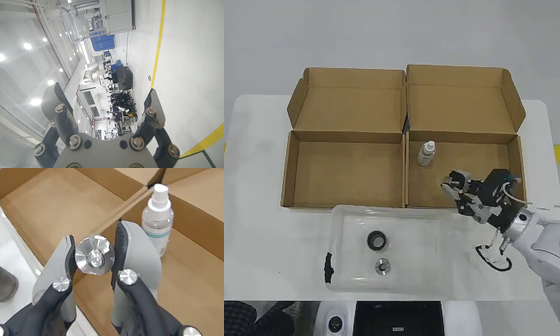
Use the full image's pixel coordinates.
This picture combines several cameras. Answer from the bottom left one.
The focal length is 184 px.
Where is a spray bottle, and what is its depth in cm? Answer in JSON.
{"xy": [157, 222], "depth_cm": 22.4}
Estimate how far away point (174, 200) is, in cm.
29.2
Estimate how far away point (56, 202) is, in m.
0.428
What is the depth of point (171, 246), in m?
0.312
